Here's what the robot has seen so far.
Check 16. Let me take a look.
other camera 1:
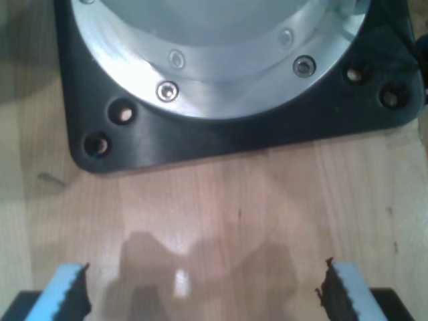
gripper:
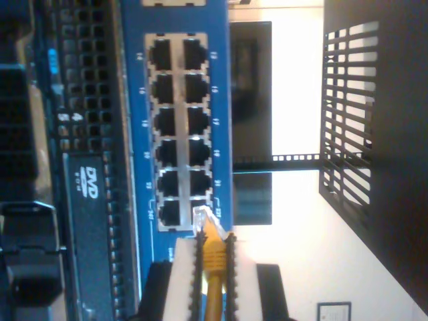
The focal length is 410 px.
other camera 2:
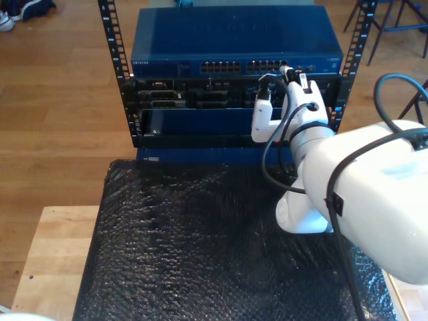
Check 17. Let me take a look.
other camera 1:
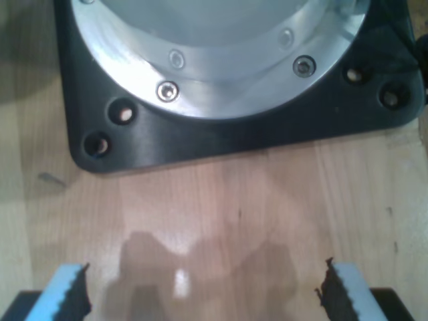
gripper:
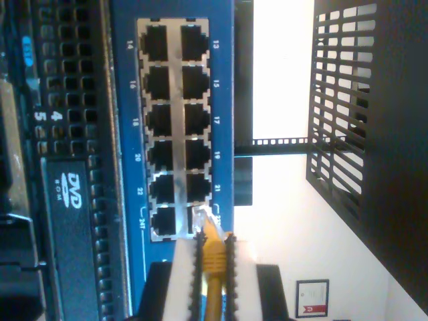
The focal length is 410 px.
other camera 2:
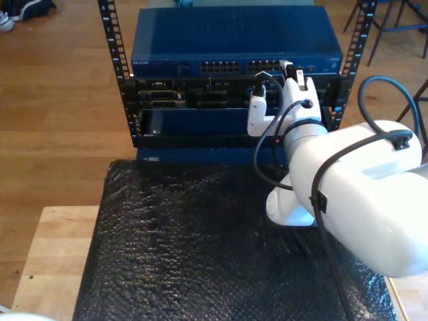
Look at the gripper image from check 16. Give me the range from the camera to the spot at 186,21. Looking through the camera, the spot at 186,21 is about 16.6 centimetres away.
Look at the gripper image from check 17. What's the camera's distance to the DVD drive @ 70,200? The DVD drive @ 70,200 sits 14.8 centimetres from the camera.
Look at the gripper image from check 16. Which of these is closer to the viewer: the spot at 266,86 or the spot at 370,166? Looking at the spot at 266,86 and the spot at 370,166, what sits nearer the lens is the spot at 370,166.
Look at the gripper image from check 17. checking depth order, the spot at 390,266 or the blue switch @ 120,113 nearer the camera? The spot at 390,266 and the blue switch @ 120,113 differ in depth, and the closer of them is the blue switch @ 120,113.
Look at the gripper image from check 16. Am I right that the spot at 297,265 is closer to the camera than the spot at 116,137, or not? No
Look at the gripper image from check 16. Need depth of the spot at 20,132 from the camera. The camera's distance to the spot at 20,132 comes out to 15.9 centimetres.
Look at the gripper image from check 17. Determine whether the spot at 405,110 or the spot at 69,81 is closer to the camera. The spot at 405,110 and the spot at 69,81 differ in depth, and the closer of them is the spot at 69,81.
